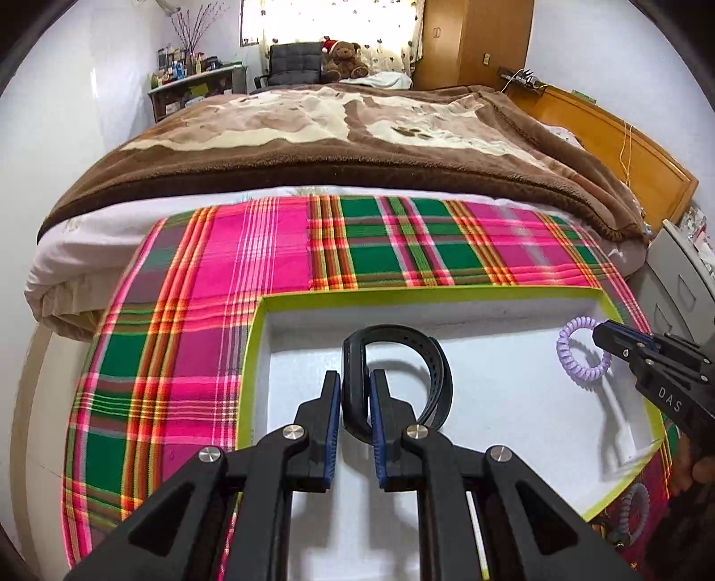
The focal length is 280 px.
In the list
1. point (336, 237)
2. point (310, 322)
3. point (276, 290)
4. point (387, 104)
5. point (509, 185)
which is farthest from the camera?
point (387, 104)

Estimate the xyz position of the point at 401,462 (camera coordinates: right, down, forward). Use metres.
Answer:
(0.013, 0.042, 0.066)

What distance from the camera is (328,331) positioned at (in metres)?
0.162

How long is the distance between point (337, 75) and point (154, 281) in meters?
2.288

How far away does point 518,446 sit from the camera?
12.4cm

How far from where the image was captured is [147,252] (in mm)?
207

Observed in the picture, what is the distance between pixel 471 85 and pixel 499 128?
68.5cm

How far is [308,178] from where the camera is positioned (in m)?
0.362

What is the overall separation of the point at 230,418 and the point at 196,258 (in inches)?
5.63

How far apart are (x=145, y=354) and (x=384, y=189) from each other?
36.2 cm

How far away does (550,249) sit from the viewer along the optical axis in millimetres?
248

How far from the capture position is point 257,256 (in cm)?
20.9

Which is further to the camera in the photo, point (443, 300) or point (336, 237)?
point (336, 237)

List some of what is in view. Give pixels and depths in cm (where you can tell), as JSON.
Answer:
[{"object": "black wristband", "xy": [393, 376]}, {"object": "box", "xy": [515, 402], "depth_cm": 14.2}]

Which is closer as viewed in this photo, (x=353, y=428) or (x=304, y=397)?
(x=353, y=428)

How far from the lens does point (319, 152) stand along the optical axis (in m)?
0.369

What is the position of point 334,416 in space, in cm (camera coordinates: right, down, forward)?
(-0.6, 3.7, 8.8)

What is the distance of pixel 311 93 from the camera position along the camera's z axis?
1037 millimetres
